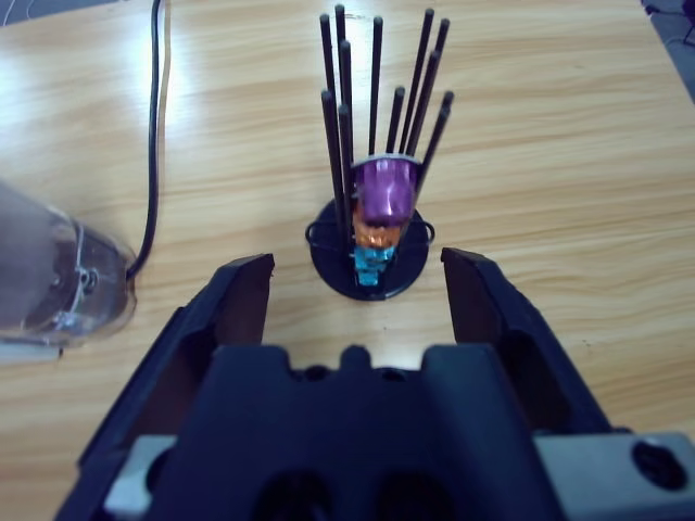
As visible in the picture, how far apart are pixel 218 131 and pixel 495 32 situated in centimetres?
33.4

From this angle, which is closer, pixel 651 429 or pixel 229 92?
pixel 651 429

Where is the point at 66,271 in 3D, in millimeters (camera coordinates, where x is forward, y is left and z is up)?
(214, 195, 2)

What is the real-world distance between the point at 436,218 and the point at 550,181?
12.4 cm

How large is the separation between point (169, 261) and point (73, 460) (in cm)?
18.2

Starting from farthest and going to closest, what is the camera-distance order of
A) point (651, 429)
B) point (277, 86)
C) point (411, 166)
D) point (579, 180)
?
point (277, 86)
point (579, 180)
point (651, 429)
point (411, 166)

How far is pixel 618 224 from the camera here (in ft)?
1.029

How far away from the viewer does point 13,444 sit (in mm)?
259

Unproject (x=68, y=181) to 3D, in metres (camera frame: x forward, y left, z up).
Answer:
(0.319, 0.290, 0.094)

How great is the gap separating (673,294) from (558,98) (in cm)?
23.1

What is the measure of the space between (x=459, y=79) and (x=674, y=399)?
14.66 inches

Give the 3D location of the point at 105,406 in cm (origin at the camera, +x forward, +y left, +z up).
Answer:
(26.9, 21.1, -11.1)

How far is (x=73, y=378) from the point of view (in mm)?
274

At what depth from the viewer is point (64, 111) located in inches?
13.37

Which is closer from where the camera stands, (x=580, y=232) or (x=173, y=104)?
(x=580, y=232)

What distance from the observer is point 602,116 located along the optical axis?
34.3 cm

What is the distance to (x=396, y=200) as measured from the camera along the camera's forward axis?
137mm

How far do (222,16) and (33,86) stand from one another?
0.752 feet

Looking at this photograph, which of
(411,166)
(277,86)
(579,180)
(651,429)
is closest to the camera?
(411,166)

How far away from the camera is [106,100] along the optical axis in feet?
1.125

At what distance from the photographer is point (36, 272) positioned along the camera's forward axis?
0.629ft

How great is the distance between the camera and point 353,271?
286 millimetres

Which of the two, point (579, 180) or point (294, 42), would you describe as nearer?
point (579, 180)
